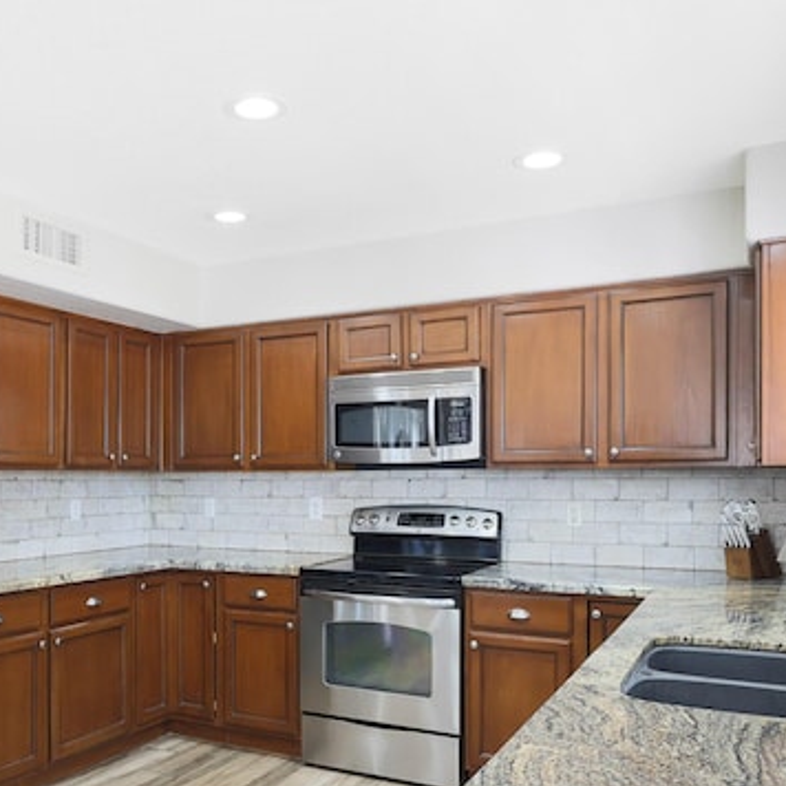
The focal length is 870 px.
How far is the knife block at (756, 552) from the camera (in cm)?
335.1
